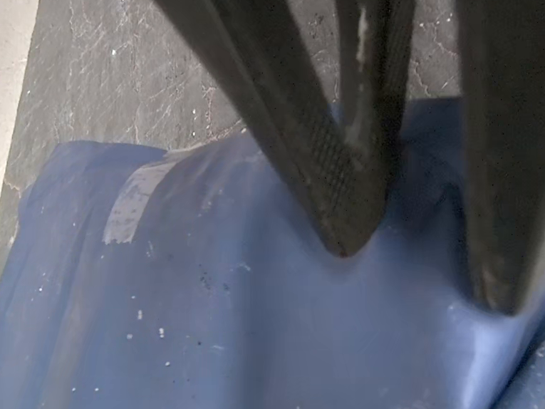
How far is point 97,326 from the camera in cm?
14.3

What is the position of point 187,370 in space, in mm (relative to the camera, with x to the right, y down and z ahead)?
(-18, 34, 104)

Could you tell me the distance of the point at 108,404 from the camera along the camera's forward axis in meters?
0.125

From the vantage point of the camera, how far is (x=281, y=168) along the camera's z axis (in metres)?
0.078

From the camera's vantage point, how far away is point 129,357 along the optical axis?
0.124 metres

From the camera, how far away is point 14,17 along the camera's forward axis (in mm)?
555

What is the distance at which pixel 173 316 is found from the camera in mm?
116

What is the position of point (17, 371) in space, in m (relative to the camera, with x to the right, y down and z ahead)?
(-0.091, 0.058, 0.181)

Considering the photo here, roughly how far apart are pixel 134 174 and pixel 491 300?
0.422 ft

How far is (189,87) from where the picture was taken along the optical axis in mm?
302

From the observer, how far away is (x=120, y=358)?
12.8 centimetres

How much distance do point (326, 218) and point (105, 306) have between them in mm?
88

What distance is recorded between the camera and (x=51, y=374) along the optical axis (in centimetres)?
15.8

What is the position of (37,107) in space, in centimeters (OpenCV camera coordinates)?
(-20.4, -7.7, 46.4)
